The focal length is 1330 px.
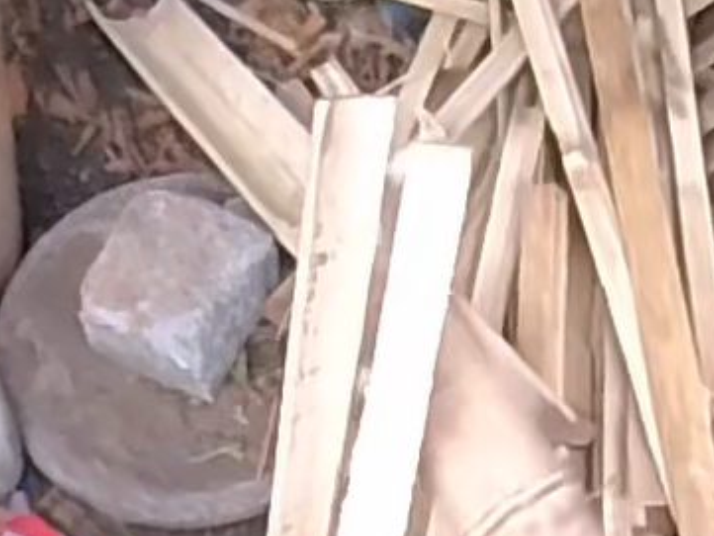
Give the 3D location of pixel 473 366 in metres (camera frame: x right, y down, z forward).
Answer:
(0.046, 0.039, 0.534)

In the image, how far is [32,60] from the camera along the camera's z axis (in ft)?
3.424

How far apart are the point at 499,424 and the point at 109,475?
1.168 ft

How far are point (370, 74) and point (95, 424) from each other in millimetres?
387

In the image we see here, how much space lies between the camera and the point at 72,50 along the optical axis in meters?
1.052

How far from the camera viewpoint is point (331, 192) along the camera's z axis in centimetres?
47.9

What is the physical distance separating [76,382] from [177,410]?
6.7 centimetres

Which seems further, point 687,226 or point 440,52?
point 440,52

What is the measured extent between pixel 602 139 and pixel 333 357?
42.0cm

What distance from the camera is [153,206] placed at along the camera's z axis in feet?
2.744

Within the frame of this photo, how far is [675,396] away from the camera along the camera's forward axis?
0.808m

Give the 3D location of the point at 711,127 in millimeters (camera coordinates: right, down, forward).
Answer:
(246, -98, 929)

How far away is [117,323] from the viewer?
0.809 meters

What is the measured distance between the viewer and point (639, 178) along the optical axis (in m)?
0.866

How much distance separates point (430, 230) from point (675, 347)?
39.6 cm

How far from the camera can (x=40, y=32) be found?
3.470 ft

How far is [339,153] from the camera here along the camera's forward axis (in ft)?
1.544

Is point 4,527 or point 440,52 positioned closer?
point 4,527

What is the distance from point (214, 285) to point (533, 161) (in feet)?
0.762

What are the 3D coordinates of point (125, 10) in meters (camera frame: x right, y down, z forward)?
(-0.188, -0.209, 1.066)
